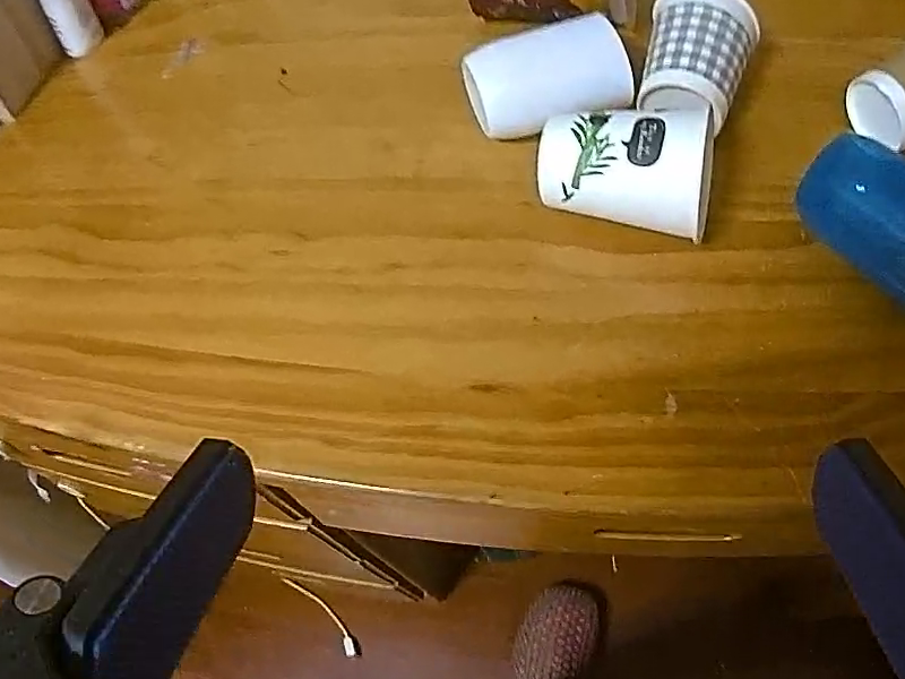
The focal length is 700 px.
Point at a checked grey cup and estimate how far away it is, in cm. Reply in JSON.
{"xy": [696, 49], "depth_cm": 38.4}
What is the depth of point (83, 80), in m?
0.512
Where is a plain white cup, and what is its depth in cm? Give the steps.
Location: (549, 74)
Opposite edges: (469, 103), (626, 50)
Size in pixels = √((626 − 469)² + (103 − 50)²) = 166 px
Physical size ≈ 9.7 cm
Depth = focal length × physical size / size in pixels = 700 × 9.7 / 166 = 40.9 cm
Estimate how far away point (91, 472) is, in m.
0.443
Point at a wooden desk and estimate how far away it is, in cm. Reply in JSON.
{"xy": [298, 309], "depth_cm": 36.3}
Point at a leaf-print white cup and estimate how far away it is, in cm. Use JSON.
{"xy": [626, 169], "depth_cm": 33.7}
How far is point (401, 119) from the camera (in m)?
0.445
